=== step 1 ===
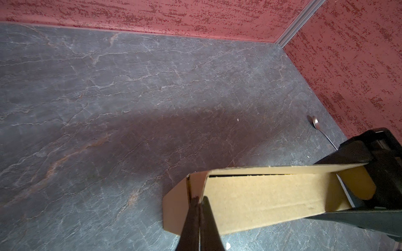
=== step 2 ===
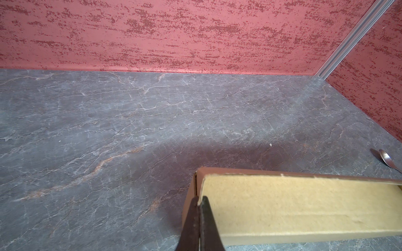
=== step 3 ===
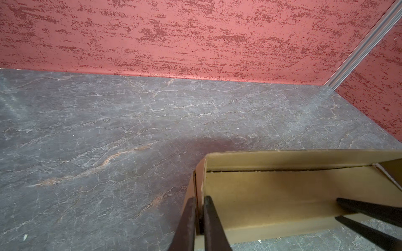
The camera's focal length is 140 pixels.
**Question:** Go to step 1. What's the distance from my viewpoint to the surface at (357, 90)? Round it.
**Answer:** ~52 cm

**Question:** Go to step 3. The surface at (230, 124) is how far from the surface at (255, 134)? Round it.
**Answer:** ~7 cm

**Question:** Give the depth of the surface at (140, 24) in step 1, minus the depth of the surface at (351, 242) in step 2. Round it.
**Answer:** 14 cm

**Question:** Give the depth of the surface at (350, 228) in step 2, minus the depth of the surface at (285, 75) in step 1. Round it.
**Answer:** -45 cm

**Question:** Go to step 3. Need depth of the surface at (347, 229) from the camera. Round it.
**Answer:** ~24 cm

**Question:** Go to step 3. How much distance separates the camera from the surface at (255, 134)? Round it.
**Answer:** ~35 cm

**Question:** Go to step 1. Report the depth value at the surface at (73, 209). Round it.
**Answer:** ~18 cm

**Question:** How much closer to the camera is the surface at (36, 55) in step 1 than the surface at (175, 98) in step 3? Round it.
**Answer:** 15 cm

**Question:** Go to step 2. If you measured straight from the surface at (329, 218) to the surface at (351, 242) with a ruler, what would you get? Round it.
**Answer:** ~23 cm

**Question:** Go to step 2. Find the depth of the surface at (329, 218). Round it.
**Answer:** ~11 cm

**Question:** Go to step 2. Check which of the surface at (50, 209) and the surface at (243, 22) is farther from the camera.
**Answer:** The surface at (243, 22)

